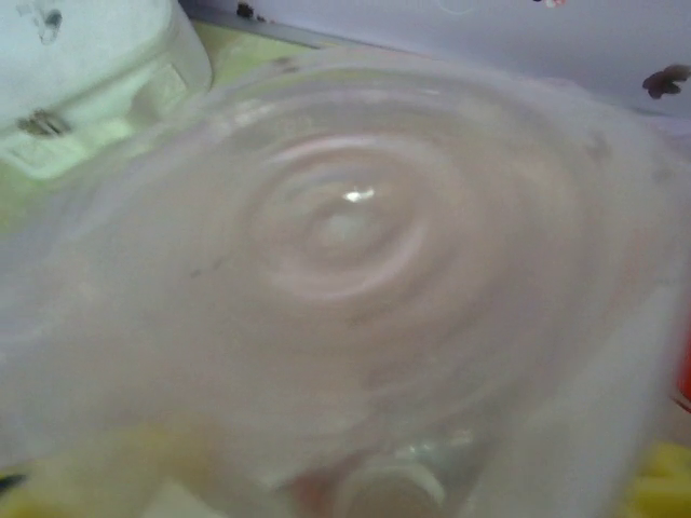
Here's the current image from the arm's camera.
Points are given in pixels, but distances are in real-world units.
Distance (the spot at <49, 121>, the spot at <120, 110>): 7 centimetres
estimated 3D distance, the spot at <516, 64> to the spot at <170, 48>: 36 centimetres
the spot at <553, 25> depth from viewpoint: 39 centimetres
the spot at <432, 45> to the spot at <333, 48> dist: 12 centimetres
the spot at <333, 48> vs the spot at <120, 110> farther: The spot at <333, 48>
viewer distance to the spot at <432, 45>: 47 centimetres
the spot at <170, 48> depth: 42 centimetres
